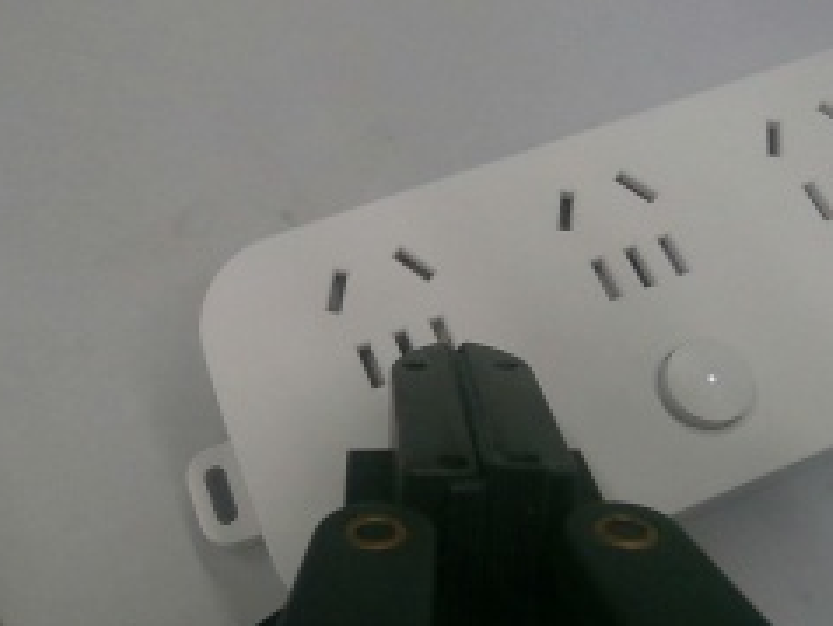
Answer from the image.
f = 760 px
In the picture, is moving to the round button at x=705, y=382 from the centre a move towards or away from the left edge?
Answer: Away from
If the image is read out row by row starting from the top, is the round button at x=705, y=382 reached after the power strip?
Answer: Yes
